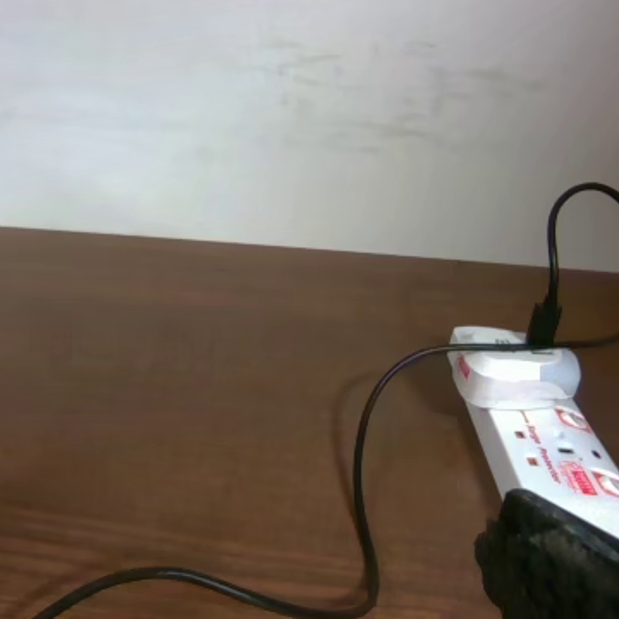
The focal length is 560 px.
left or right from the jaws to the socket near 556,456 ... Right.
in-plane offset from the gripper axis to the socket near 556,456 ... 7.1in right, then 5.3in down.
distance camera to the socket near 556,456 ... 12.3in.
